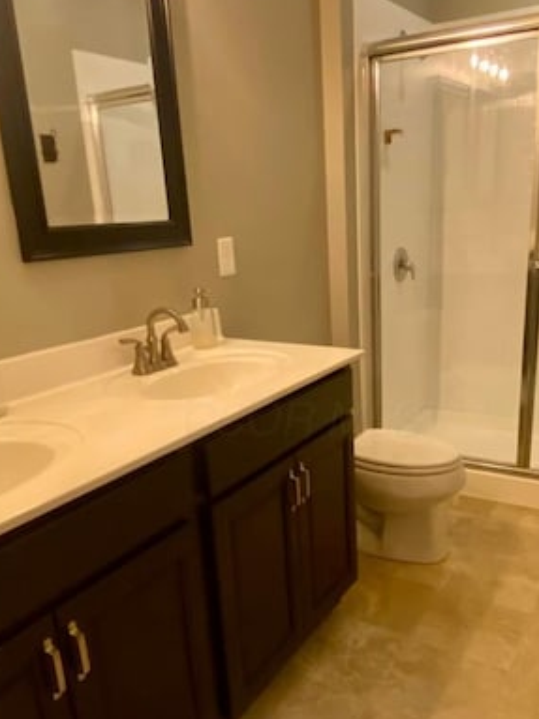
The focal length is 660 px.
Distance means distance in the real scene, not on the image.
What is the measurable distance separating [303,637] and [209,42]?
5.58ft

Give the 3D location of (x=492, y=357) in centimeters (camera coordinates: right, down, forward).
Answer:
(115, 1, 331)

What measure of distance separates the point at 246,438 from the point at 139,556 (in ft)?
1.20

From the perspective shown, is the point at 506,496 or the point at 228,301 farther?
the point at 506,496

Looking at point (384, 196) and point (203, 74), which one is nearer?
point (203, 74)

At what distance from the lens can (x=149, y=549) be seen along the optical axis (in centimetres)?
121

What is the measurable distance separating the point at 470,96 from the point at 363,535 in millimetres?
2132

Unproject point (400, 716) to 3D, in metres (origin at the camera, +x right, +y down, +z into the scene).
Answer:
(0.34, 0.92, 1.59)

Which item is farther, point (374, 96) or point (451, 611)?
point (374, 96)

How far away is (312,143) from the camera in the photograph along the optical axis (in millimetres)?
2461

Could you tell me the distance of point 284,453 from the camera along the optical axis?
159 centimetres

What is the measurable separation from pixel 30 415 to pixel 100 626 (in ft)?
1.70

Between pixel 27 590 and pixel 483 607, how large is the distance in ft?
5.03

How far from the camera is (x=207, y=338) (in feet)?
6.39

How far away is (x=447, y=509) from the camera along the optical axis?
2292mm

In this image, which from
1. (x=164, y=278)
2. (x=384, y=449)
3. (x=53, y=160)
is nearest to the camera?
(x=53, y=160)

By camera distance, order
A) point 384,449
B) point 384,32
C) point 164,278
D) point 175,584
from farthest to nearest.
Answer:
point 384,32
point 384,449
point 164,278
point 175,584

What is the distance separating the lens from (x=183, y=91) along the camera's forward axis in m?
1.91

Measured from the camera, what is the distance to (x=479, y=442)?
307 cm

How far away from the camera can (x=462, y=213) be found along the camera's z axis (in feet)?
10.9

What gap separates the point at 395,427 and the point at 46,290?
1.98 m

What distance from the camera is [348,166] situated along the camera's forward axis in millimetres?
2567

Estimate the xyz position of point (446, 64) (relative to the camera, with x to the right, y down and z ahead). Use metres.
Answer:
(0.80, -1.30, 3.04)
